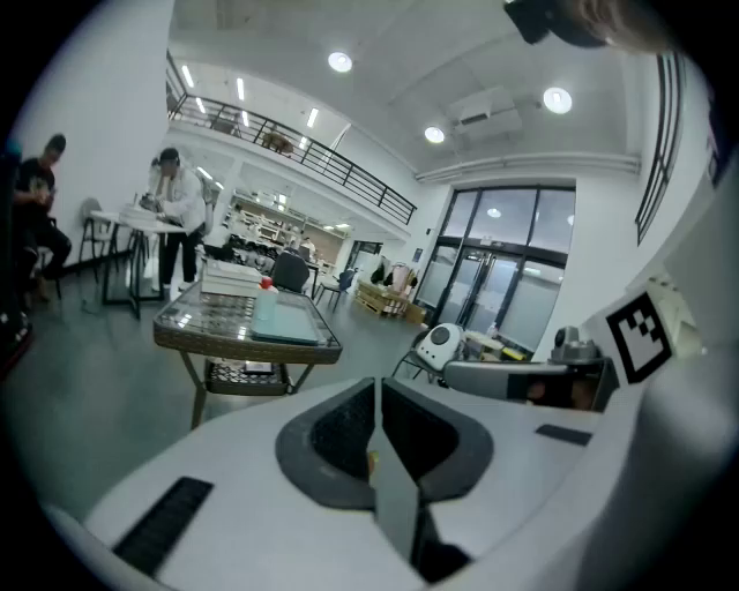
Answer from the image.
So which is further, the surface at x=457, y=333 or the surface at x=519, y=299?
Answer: surface at x=519, y=299
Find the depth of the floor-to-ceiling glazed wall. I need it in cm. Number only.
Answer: 367
